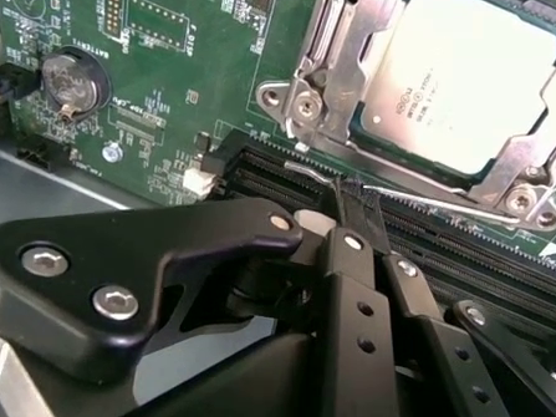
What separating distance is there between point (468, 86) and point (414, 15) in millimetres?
23

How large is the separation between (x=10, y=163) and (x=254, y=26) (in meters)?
0.116

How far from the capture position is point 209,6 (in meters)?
0.147

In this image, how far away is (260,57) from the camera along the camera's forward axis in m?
0.150

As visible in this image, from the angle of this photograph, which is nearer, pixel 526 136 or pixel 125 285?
pixel 125 285

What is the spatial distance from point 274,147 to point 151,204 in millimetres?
63

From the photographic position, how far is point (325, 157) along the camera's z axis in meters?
0.161

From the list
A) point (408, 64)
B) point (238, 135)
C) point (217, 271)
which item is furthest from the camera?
point (238, 135)

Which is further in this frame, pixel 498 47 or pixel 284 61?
pixel 284 61

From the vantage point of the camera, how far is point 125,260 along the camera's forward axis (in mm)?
84

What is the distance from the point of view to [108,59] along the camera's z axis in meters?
0.169

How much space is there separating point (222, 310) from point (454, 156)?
0.079 meters

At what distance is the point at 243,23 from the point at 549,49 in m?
0.083

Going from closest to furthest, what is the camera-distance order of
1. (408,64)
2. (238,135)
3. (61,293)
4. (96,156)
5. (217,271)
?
(61,293) → (217,271) → (408,64) → (238,135) → (96,156)

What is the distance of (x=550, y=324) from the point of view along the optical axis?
0.167 m

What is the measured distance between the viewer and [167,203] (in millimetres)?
198

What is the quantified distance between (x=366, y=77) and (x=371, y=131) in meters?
0.016

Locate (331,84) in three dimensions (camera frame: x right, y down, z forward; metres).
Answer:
(0.015, -0.035, 0.140)

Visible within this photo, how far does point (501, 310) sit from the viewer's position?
0.170 m

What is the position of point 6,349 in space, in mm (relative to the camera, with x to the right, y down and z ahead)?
(-39, 20, 72)

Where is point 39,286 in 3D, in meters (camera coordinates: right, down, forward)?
(-0.034, 0.011, 0.072)

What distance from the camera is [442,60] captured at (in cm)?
12.6

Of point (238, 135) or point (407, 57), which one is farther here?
point (238, 135)
